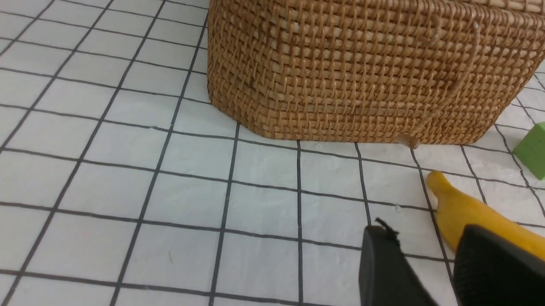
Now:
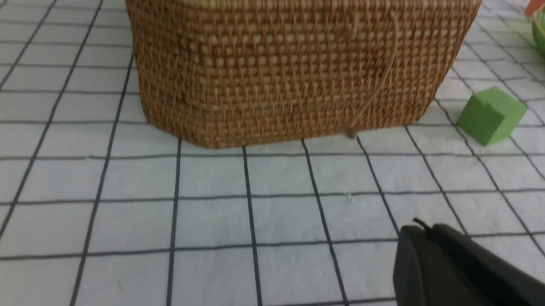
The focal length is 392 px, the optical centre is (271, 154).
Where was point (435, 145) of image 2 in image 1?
[489, 170]
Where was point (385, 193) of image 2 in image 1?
[434, 211]
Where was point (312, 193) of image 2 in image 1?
[361, 198]
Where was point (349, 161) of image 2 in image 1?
[401, 172]
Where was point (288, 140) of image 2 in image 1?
[342, 141]
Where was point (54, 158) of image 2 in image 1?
[120, 123]
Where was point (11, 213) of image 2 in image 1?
[77, 170]
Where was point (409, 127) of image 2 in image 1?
[465, 148]
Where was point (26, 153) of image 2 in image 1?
[95, 114]
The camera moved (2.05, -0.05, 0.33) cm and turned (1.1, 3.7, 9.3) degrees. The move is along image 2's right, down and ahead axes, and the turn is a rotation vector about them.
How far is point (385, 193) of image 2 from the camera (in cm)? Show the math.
Same point in image 1: (434, 211)
Lens distortion: small
With the camera's turn undone = (434, 211) rotated by (-1.1, -3.7, -9.3) degrees = (413, 193)
Disparity in x = 413 − 385 = 28 px
Pixels from centre = 413 − 271 = 142 px
Depth = (focal length × move right − pixels from centre × move ahead) ÷ disparity = (392 × 2.05 − 142 × 0.33) ÷ 28 = (803.6 − 46.86) ÷ 28 = 756.74 ÷ 28 = 27.0 cm
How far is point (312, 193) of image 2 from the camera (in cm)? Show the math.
Same point in image 1: (361, 198)
Lens distortion: small
With the camera's turn undone = (361, 198) rotated by (-1.1, -3.7, -9.3) degrees = (341, 192)
Disparity in x = 341 − 312 = 29 px
Pixels from centre = 341 − 271 = 70 px
Depth = (focal length × move right − pixels from centre × move ahead) ÷ disparity = (392 × 2.05 − 70 × 0.33) ÷ 29 = (803.6 − 23.1) ÷ 29 = 780.5 ÷ 29 = 26.9 cm
